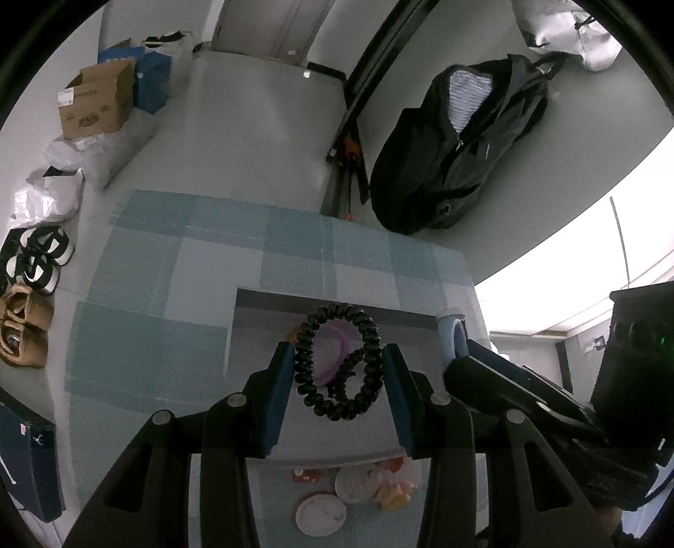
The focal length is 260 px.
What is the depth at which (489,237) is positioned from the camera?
0.431 m

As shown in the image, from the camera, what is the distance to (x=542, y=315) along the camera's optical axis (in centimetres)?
68.8

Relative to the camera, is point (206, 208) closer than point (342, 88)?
Yes

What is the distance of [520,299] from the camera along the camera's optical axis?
0.533 meters

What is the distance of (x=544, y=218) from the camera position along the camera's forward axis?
31.6 centimetres

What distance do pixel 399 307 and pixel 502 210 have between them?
33.0 cm

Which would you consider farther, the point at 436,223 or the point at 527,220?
the point at 436,223

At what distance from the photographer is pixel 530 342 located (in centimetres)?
114.4

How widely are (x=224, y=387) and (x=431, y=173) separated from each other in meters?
0.460

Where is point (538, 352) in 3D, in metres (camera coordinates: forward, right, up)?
(1.179, 1.214, -0.393)

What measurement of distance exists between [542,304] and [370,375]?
29.55 inches

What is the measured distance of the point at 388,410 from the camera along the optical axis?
19.8 cm

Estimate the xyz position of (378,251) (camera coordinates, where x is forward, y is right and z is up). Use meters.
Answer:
(0.286, 0.047, 0.040)

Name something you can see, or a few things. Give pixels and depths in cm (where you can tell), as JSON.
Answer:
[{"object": "grey tray", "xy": [270, 302], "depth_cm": 15.2}, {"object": "black beaded bracelet", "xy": [369, 337]}, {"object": "blue checked tablecloth", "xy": [148, 337], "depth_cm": 15.0}]

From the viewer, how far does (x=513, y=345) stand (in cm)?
106.7

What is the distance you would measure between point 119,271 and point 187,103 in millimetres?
1273

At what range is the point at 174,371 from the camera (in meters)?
0.150

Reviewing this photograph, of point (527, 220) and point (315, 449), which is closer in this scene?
point (315, 449)
